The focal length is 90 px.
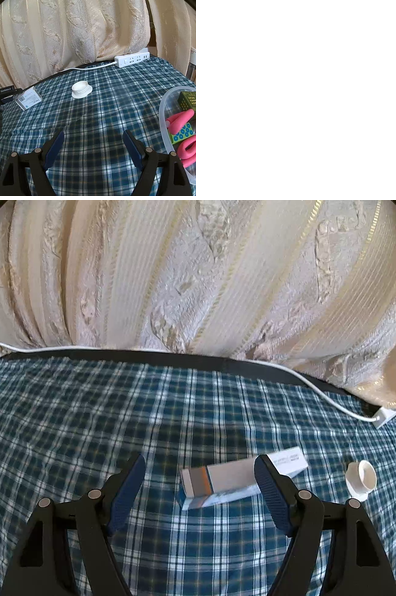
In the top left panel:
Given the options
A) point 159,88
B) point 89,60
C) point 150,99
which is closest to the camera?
point 150,99

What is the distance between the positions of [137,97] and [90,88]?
0.136 meters

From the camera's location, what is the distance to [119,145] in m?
0.136

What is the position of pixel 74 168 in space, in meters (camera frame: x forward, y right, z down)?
(0.117, -0.039, 0.115)

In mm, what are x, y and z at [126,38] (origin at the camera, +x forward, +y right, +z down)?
(302, 113, -236)

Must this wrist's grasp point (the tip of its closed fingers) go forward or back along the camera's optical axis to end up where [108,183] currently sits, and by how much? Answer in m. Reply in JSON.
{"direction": "back", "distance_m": 0.034}

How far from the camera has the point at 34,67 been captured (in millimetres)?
405

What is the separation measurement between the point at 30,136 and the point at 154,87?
36.4cm

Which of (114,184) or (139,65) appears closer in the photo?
(114,184)

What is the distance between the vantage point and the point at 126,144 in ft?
0.303

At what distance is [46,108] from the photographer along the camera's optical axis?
25.5 cm

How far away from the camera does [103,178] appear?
0.098m

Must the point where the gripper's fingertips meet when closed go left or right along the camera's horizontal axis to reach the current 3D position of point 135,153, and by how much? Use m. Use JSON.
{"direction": "right", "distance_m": 0.039}

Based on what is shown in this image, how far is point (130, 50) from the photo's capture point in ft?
1.017

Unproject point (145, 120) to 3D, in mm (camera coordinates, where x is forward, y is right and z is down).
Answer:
(160, 94, 42)

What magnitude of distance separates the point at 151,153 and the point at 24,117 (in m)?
0.359

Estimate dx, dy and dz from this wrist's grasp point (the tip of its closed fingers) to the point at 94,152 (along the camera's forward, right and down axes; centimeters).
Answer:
(1.0, -0.1, 4.2)

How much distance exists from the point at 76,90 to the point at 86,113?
7.7 centimetres

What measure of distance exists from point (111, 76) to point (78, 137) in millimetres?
223

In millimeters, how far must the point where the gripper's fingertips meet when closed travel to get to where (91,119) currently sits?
65

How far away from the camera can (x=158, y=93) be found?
0.205 m

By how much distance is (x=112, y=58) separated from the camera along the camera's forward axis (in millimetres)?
370

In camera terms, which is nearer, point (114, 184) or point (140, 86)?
point (114, 184)

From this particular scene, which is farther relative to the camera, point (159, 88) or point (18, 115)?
point (18, 115)

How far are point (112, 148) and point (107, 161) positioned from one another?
22mm

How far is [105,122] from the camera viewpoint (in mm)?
177

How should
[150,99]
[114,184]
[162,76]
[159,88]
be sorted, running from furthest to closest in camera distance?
1. [162,76]
2. [159,88]
3. [150,99]
4. [114,184]
